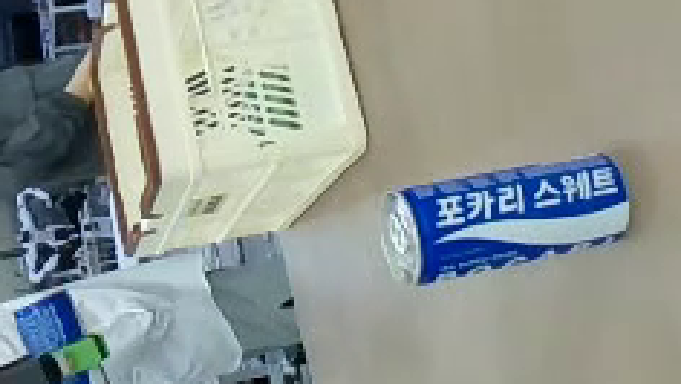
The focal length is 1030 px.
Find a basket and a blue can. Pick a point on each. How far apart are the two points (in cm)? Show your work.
Basket: at (229, 111), depth ≈ 91.6 cm
Blue can: at (466, 226), depth ≈ 54.1 cm
Difference across the image ≈ 20.7 cm
Depth difference = 91.6 - 54.1 = 37.5 cm
Distance = √(difference across the image² + depth difference²) = √(20.7² + 37.5²) = 42.8 cm
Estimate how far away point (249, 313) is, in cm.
221.3
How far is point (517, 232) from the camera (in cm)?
54.7
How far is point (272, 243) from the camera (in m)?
2.383
